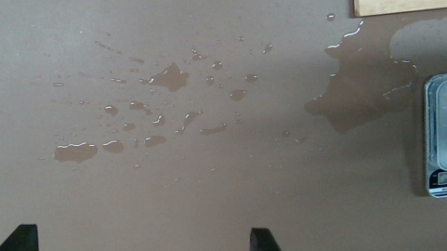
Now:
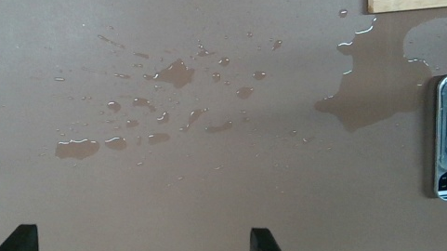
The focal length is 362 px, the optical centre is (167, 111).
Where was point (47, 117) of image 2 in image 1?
[47, 122]
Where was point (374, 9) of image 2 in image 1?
[361, 13]
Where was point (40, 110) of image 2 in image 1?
[39, 114]
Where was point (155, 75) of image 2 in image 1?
[151, 80]
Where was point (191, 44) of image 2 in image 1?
[185, 48]
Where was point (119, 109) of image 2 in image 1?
[116, 112]
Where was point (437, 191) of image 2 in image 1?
[428, 188]
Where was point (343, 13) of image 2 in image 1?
[330, 17]
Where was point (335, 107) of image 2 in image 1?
[325, 108]
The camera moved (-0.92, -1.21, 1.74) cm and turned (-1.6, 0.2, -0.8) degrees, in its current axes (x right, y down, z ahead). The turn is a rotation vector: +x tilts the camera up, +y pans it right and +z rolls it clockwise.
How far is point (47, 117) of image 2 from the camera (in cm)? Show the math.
Match in image 1: (47, 122)
Lens distortion: small
Corrected for the turn = (47, 122) rotated by (1.6, -0.2, 0.8) degrees = (46, 110)
Disparity in y = 110 - 117 = -7 px, too small to triangulate
Depth: about 57.5 cm
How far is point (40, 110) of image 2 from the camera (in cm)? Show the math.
Match in image 1: (39, 114)
Lens distortion: small
Corrected for the turn = (39, 114) rotated by (1.6, -0.2, 0.8) degrees = (38, 102)
Disparity in y = 102 - 110 = -8 px, too small to triangulate
Depth: about 57.3 cm
